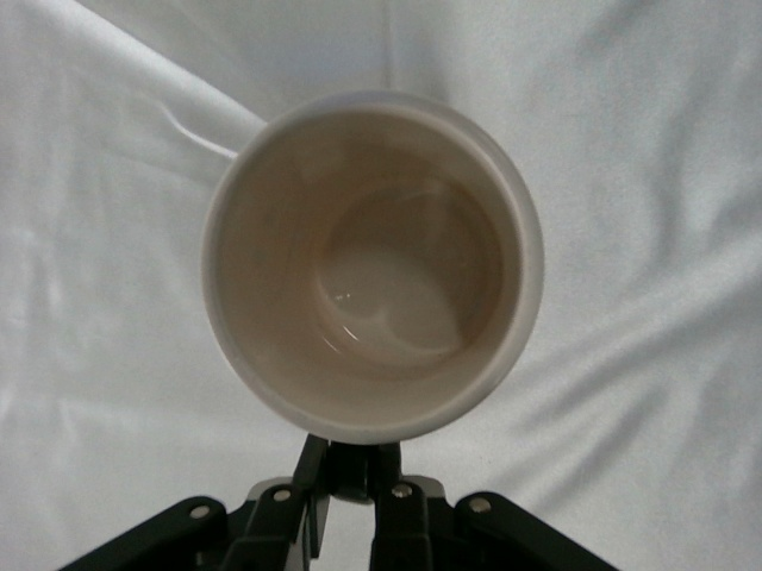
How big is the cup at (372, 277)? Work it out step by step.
Actual size ≈ 10.4 cm
Opposite edges: (372, 92), (372, 443)
Apparent size = 443 − 92 = 351 px
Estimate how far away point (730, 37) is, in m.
0.203
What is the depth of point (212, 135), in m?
0.232
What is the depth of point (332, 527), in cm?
24.1
